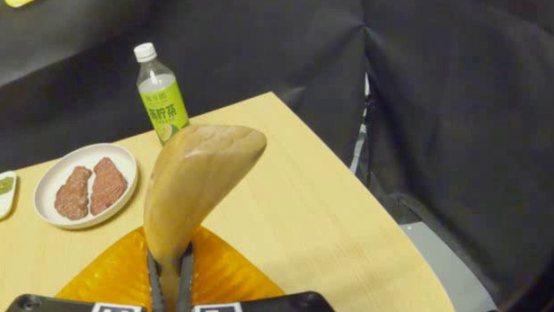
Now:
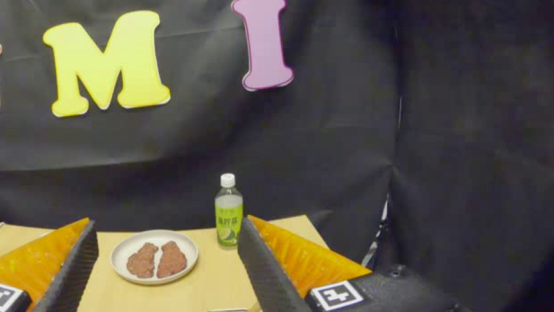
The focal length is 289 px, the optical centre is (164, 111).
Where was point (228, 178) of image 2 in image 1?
[144, 49]
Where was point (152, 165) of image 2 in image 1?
[66, 69]
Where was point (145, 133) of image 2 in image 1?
[49, 29]
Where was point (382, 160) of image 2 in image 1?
[351, 19]
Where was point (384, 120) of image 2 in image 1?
out of view
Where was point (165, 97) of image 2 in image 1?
out of view
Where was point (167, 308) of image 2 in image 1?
hidden
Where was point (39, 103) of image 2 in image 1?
out of view
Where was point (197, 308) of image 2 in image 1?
hidden
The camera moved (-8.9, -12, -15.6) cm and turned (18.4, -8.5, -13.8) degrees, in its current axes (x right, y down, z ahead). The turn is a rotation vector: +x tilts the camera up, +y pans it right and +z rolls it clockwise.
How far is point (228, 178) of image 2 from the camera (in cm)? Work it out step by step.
In image 1: (144, 49)
Lens distortion: too large to triangulate
Estimated depth ≈ 57.7 cm
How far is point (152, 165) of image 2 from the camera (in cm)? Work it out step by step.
In image 1: (66, 69)
Lens distortion: too large to triangulate
Estimated depth ≈ 83.5 cm
